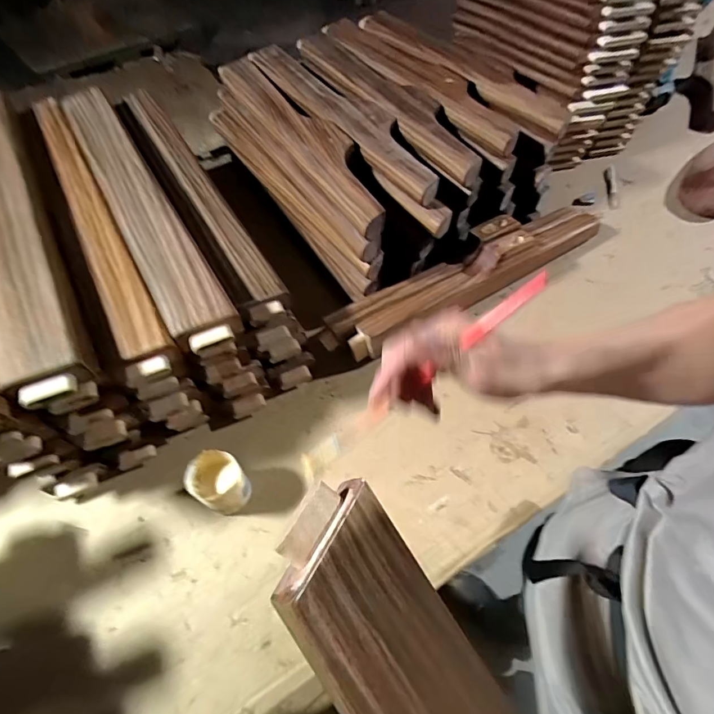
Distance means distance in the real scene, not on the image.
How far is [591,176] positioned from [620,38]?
265 millimetres

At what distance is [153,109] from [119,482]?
753mm

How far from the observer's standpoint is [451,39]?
1.046 metres

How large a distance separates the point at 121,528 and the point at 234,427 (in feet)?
0.640

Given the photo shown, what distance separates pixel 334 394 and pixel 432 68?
0.743m

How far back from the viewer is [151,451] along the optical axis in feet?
2.064

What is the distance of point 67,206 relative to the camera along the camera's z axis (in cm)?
66.3

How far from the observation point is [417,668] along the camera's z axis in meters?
0.245

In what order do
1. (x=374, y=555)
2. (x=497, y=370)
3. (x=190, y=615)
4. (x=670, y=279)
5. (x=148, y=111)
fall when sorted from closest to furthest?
(x=374, y=555), (x=497, y=370), (x=190, y=615), (x=670, y=279), (x=148, y=111)

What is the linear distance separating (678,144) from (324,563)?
133.3cm

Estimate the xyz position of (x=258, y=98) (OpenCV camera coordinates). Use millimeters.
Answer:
(-191, -503, 861)

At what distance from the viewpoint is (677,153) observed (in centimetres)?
108.2

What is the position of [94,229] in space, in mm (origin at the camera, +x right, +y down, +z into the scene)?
(-373, -181, 625)

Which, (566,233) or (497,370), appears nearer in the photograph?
(497,370)

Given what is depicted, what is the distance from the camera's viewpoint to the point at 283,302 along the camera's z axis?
0.613 meters

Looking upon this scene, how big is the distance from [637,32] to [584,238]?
0.385 metres

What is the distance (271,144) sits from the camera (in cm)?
81.9

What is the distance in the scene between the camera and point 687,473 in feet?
1.192

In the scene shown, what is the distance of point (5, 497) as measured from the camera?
625mm

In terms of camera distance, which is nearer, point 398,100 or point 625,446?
point 625,446

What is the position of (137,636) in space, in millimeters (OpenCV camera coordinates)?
(-256, 326, 510)

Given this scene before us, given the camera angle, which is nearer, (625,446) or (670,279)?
(625,446)

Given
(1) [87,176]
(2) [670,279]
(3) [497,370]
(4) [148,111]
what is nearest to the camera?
(3) [497,370]
